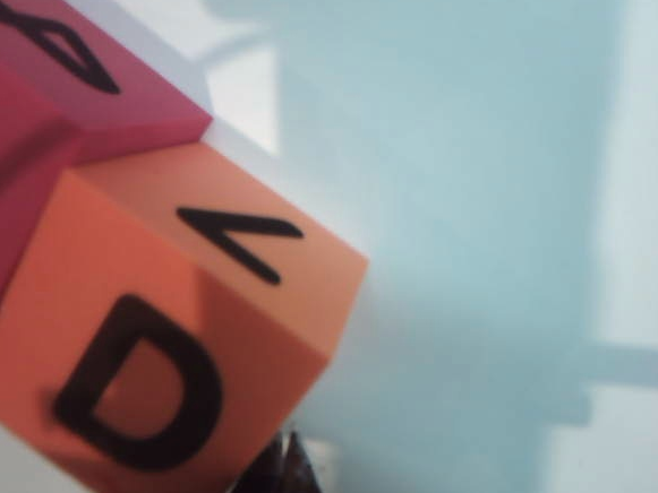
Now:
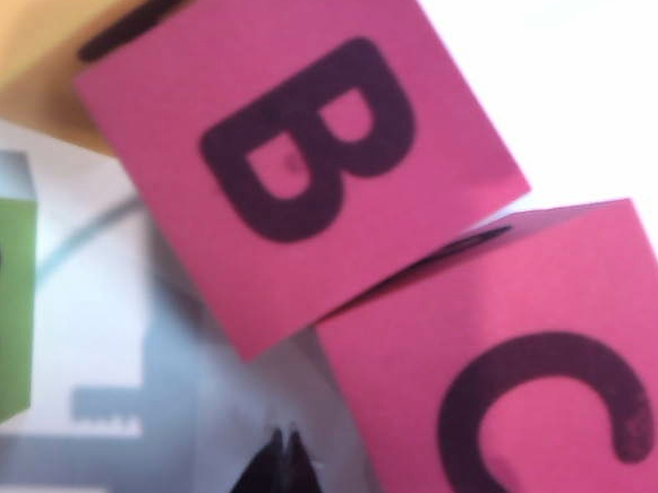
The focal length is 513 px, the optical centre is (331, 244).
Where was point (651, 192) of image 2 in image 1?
out of view
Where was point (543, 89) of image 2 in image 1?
out of view
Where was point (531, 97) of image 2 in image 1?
out of view
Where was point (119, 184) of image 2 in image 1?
out of view
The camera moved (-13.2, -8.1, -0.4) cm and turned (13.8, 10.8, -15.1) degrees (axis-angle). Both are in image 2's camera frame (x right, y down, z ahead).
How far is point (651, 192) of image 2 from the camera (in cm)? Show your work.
In image 1: out of view, so can't triangulate
Depth ≈ 12.6 cm
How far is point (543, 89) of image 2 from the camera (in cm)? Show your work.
In image 1: out of view, so can't triangulate
Depth ≈ 12.6 cm
